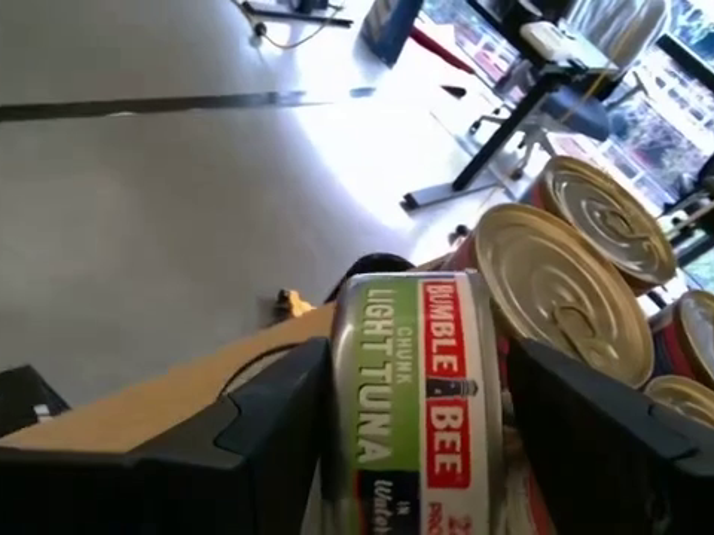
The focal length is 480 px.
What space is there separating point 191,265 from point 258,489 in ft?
4.487

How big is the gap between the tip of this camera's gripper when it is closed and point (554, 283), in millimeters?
104

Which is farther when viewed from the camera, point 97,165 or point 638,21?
point 638,21

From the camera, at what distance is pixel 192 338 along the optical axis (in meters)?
1.227

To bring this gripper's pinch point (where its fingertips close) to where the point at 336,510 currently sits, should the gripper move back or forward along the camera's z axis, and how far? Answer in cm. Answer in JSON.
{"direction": "back", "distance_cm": 2.4}

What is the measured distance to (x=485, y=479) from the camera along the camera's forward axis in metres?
0.084

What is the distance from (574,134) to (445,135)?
33.64 inches

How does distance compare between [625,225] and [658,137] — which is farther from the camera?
[658,137]

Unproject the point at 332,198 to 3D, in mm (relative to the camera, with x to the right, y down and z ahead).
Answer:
(-92, -260, 1817)

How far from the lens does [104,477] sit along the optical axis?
3.4cm

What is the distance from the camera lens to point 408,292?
0.103 metres

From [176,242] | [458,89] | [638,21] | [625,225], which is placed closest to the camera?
[625,225]

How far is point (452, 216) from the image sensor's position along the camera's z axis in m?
2.159

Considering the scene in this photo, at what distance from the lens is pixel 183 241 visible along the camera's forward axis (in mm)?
1384

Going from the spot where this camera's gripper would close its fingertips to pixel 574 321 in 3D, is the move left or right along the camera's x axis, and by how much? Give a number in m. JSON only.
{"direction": "right", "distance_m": 0.071}

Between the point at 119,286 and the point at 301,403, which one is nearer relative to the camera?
the point at 301,403

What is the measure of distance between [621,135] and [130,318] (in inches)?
133.01

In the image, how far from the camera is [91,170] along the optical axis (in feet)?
4.487

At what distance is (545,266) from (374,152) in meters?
2.008

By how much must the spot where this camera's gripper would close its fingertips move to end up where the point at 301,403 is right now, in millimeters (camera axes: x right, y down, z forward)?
(-21, 2, -29)

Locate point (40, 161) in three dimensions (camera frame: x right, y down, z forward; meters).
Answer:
(-0.858, -0.289, 1.309)

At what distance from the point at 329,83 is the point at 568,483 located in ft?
7.818

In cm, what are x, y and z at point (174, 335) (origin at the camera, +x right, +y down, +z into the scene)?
(-45.7, 17.0, 121.0)

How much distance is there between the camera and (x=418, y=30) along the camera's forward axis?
10.128ft

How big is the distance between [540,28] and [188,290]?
1594 mm

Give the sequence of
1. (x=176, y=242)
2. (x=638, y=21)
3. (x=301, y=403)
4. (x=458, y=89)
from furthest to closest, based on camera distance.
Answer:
(x=458, y=89) > (x=638, y=21) > (x=176, y=242) > (x=301, y=403)

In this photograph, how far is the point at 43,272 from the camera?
3.725 ft
